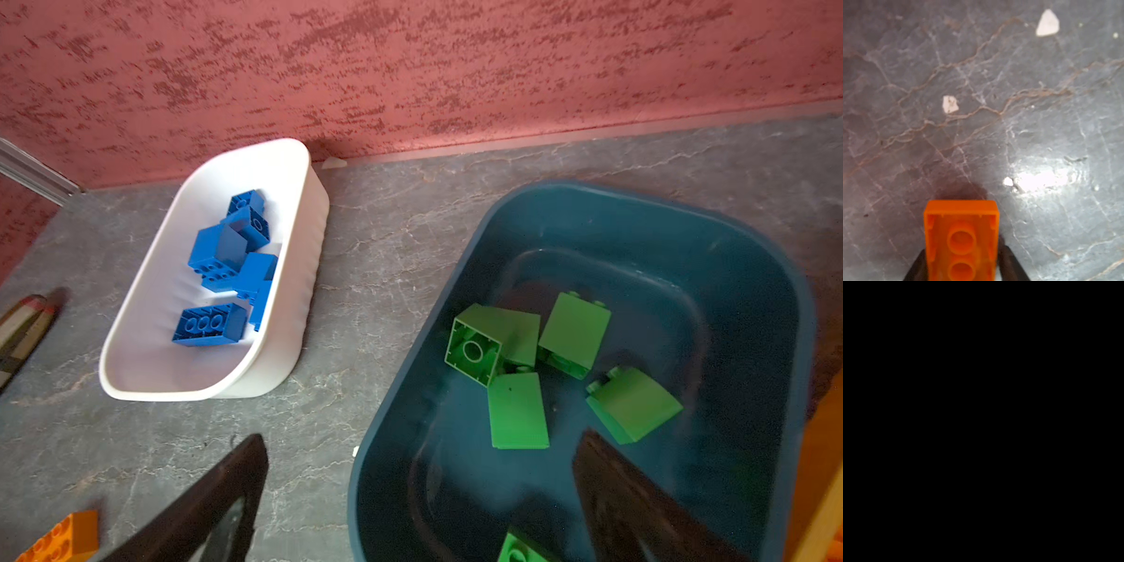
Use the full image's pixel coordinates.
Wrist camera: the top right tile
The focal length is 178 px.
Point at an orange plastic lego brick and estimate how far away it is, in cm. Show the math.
Pixel: (961, 261)
Endpoints: (925, 257), (997, 257)
Size in pixels = 997 − 925 = 72 px
Actual size ≈ 3.2 cm
Depth = focal length × actual size / size in pixels = 178 × 3.2 / 72 = 7.9 cm
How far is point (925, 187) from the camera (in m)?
0.087
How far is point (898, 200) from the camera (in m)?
0.089
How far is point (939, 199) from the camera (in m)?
0.089
